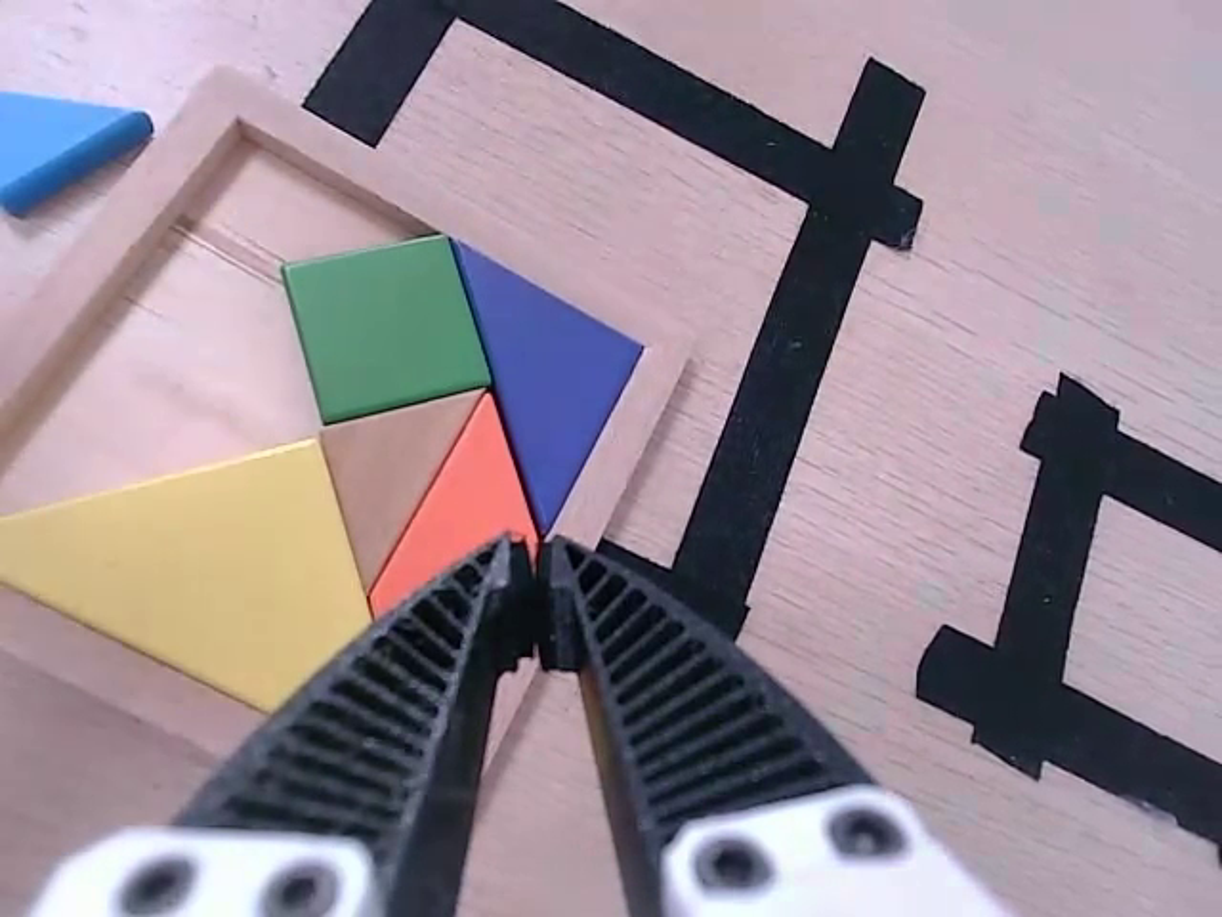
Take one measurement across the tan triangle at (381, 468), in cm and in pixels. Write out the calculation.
Actual span ≈ 2.4 cm
Edge pixels: (321, 432), (424, 494)
Apparent span = √((424 − 321)² + (494 − 432)²) = 120 px
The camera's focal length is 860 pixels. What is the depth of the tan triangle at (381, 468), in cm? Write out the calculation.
Distance from the camera = focal length × actual span ÷ apparent span = 860 × 2.4 ÷ 120 = 17.2 cm
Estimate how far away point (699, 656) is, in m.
0.100
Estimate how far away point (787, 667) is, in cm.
19.0
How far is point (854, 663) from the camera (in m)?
0.194
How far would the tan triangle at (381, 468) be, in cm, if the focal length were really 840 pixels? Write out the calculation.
Distance from the camera = focal length × actual span ÷ apparent span = 840 × 2.4 ÷ 120 = 16.8 cm
